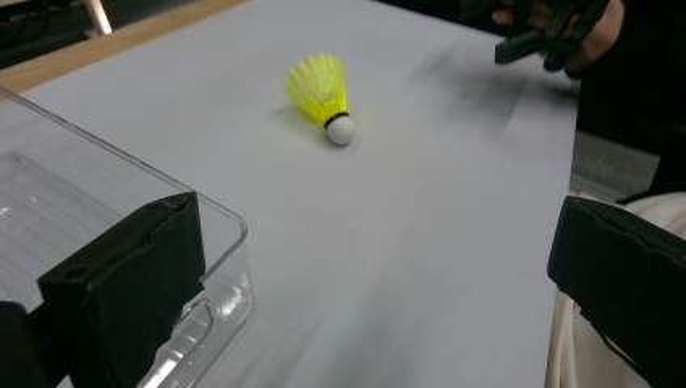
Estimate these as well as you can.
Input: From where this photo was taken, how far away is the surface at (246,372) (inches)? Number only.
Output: 7.7
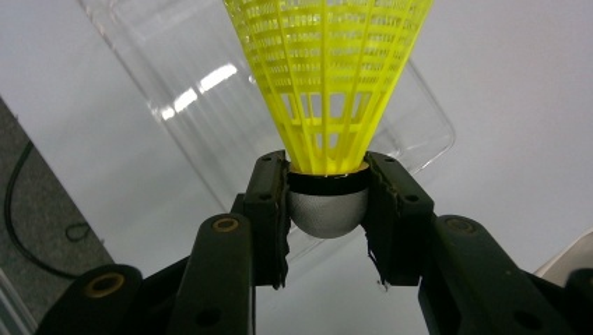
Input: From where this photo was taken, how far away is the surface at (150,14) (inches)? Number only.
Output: 10.2
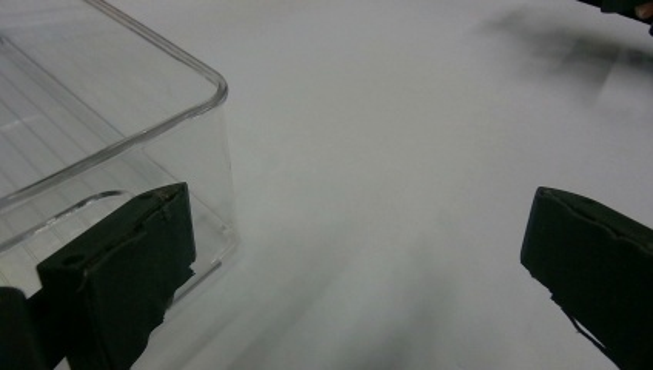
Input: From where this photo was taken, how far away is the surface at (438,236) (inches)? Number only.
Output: 6.5
